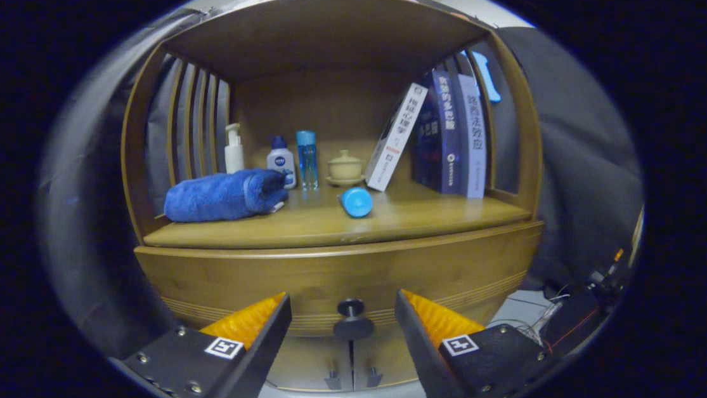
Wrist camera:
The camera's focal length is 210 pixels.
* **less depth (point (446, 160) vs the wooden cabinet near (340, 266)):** wooden cabinet near (340, 266)
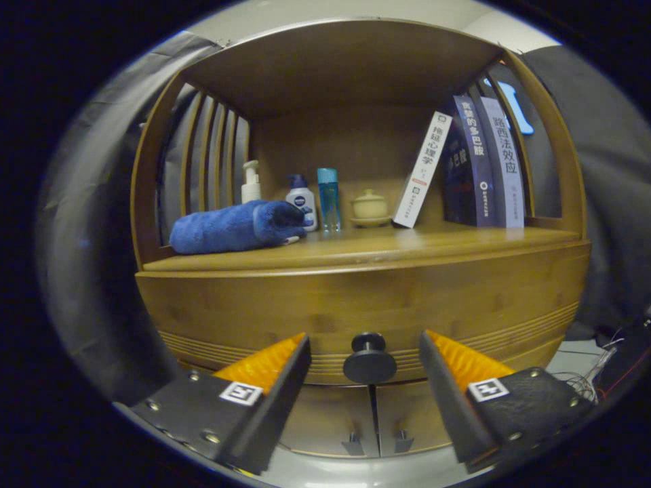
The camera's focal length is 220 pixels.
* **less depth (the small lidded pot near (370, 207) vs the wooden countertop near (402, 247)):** wooden countertop
